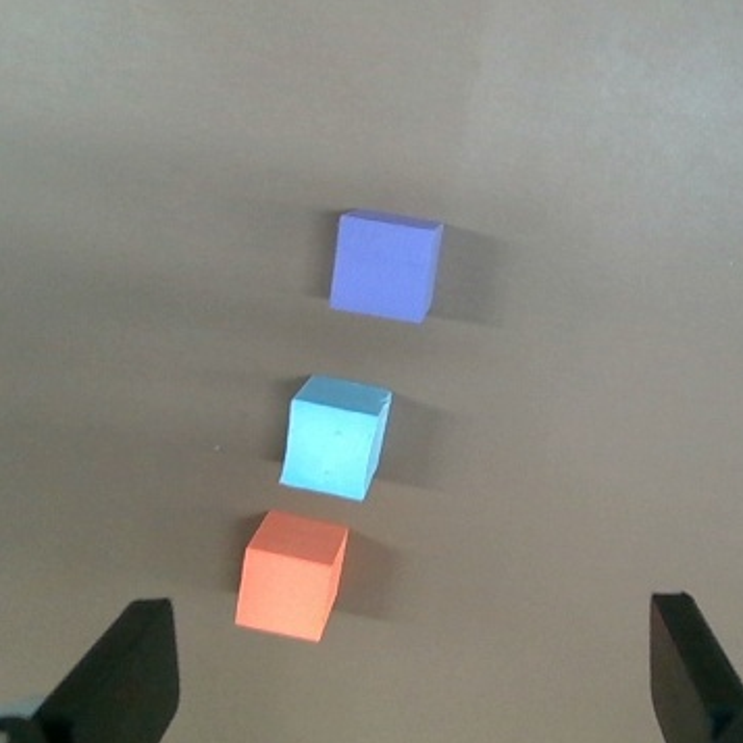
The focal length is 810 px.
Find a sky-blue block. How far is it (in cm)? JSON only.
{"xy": [340, 417], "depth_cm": 53.3}
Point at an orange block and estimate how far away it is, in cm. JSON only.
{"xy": [292, 556], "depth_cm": 56.0}
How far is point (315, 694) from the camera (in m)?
0.647
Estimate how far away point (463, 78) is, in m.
0.536
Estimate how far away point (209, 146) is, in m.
0.558
